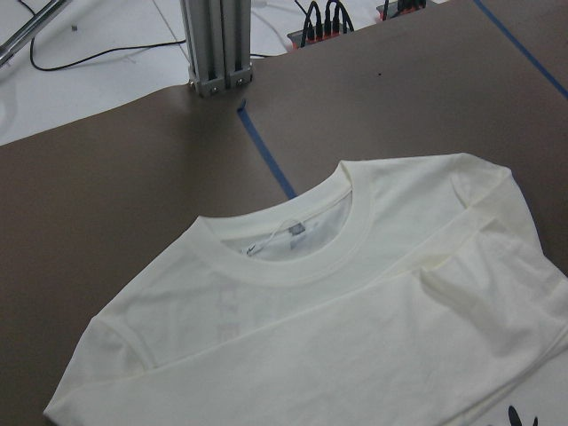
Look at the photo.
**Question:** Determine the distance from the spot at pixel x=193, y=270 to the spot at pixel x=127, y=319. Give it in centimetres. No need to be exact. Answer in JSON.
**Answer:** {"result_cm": 7}

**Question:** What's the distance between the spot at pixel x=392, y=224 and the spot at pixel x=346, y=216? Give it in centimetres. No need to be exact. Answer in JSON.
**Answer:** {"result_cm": 5}

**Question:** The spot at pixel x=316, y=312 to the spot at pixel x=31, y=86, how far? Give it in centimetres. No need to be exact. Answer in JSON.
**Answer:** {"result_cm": 53}

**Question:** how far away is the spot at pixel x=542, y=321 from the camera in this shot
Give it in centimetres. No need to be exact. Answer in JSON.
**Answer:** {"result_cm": 39}

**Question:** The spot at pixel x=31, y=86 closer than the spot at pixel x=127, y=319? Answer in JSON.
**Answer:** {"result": false}

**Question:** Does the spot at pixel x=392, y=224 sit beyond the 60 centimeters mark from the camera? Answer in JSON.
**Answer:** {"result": false}

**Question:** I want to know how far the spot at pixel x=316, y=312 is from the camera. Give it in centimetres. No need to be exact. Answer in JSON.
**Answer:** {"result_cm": 38}

